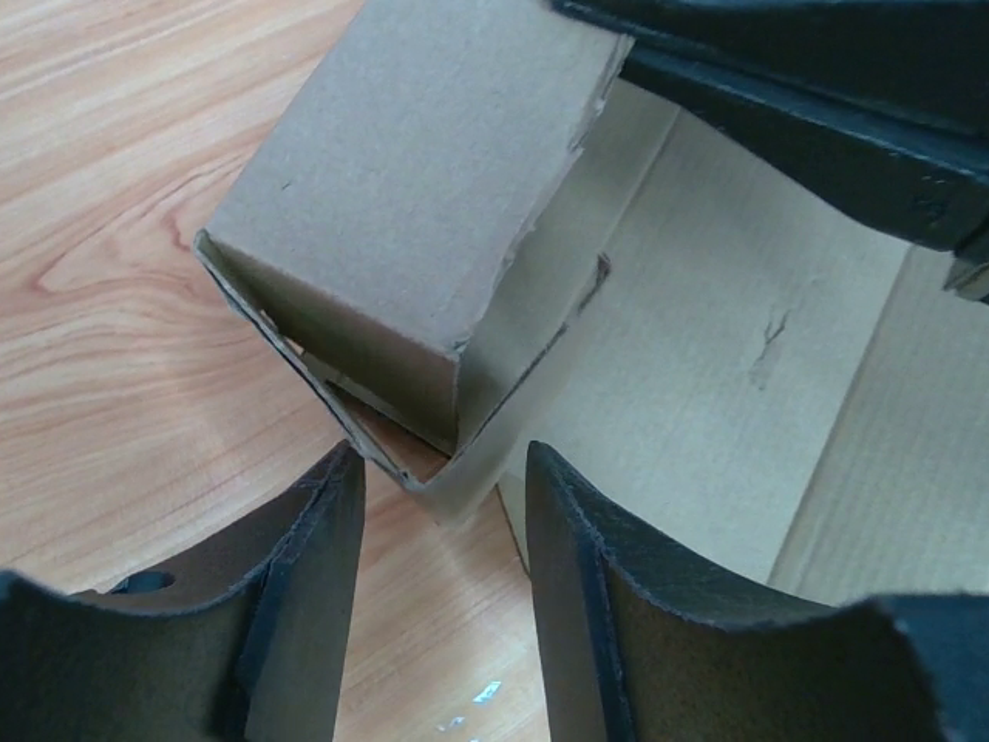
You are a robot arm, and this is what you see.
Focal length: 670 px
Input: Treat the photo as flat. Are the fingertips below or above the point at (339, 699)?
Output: above
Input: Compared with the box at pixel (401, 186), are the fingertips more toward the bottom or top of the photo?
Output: bottom
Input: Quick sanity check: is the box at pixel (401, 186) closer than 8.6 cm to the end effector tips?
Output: yep
